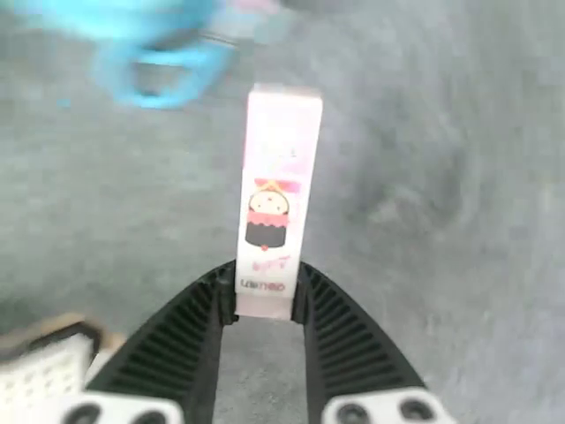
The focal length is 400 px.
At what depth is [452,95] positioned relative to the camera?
21.8 centimetres

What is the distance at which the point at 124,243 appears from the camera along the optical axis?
0.216 metres

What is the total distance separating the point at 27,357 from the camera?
21.5 centimetres

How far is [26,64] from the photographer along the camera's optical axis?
18.5 centimetres

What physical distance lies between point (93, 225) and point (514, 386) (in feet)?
0.971

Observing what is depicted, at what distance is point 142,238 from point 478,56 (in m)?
0.205

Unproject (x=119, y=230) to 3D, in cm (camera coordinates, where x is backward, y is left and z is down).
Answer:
(-21.3, 9.1, 0.9)

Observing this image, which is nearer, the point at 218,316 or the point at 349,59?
the point at 218,316

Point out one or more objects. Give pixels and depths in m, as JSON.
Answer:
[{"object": "small pink block", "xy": [278, 193], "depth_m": 0.111}]

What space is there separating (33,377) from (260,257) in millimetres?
174

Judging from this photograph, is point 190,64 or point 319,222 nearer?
point 190,64

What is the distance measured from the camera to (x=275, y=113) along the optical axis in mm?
102

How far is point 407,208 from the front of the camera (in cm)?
23.3

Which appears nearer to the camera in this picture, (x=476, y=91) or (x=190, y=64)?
(x=190, y=64)

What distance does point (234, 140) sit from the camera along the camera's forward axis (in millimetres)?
208

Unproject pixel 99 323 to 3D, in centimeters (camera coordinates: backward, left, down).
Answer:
(-22.7, 10.9, 6.3)

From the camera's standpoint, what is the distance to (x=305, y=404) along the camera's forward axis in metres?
0.261

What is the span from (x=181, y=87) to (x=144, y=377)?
0.151m
